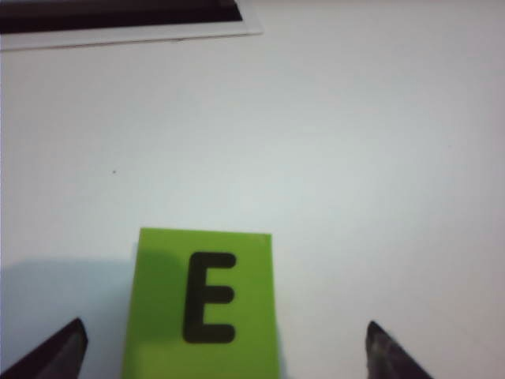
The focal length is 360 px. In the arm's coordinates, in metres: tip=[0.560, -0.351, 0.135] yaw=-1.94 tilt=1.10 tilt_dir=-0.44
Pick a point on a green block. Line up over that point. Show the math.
Green block: at (172, 343)
Where the gripper would land: (218, 350)
Offset right in the image ≈ -0.015 m
Offset up in the image ≈ 0.002 m
Image right, in the arm's axes = (cos(yaw), sin(yaw)) = (cos(-1.94), sin(-1.94)) = (-0.361, -0.933)
Image up, in the arm's axes = (-sin(yaw), cos(yaw)) = (0.933, -0.361)
Move = offset right × image right + offset up × image up = -0.015 × (-0.361, -0.933) + 0.002 × (0.933, -0.361) = (0.007, 0.013) m
New position = tip + move = (0.560, -0.351) + (0.007, 0.013) = (0.567, -0.338) m
Distance to move = √(0.007² + 0.013²) = 0.015 m
Lined up before the move (within 0.02 m)? 0.015 < 0.02, so yes
